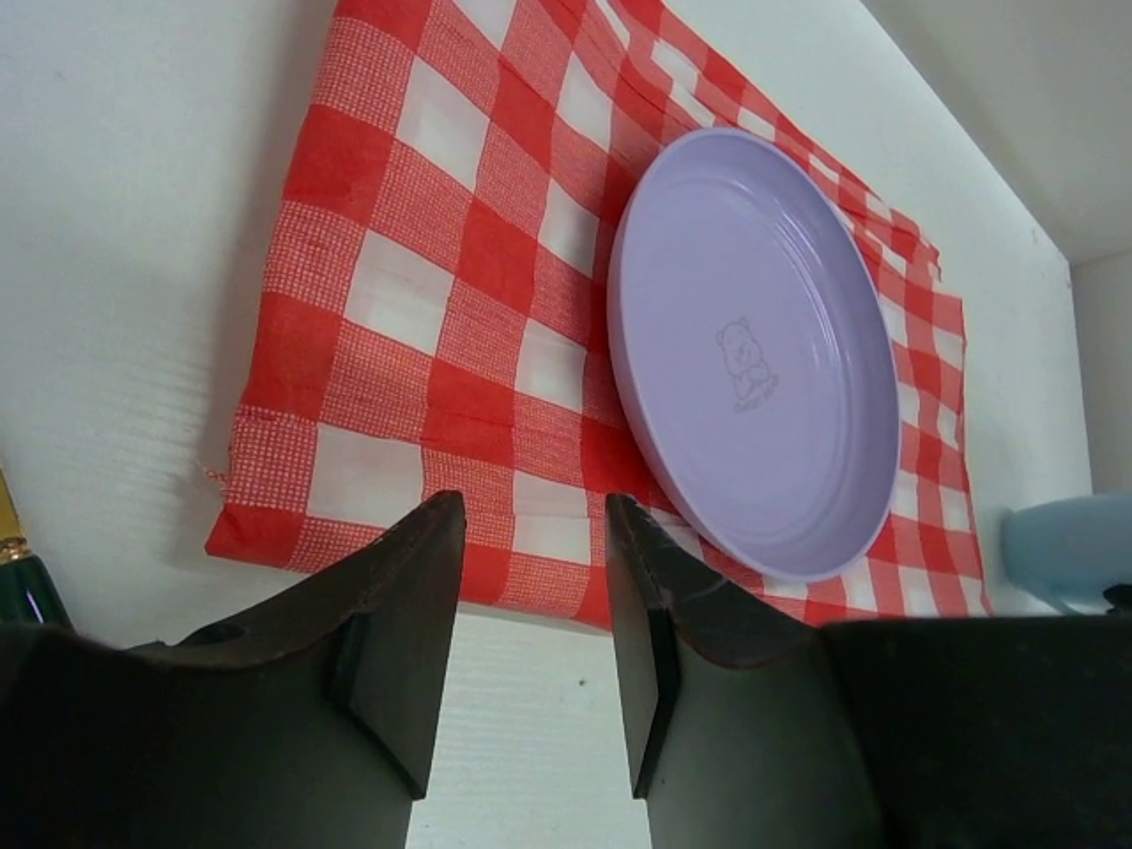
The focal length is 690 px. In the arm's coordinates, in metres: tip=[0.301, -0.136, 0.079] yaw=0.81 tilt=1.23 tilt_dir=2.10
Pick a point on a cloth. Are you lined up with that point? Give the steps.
Cloth: pixel (481, 137)
Spot straight below the gripper: (393, 538)
Error right in the picture ~ 0.008 m
Error up in the picture ~ 0.126 m
Picture right, in the arm's axes = (cos(yaw), sin(yaw)) = (cos(0.81), sin(0.81)) = (0.689, 0.724)
Picture up, in the arm's axes = (-sin(yaw), cos(yaw)) = (-0.724, 0.689)
Move = error right * picture right + error up * picture up = 0.008 * (0.689, 0.724) + 0.126 * (-0.724, 0.689) = (-0.086, 0.093) m
New position = tip + move = (0.301, -0.136) + (-0.086, 0.093) = (0.215, -0.043) m
Distance to move = sqrt((-0.086)**2 + 0.093**2) = 0.127 m
Lined up (within 0.02 m)? 0.127 >= 0.02, so no
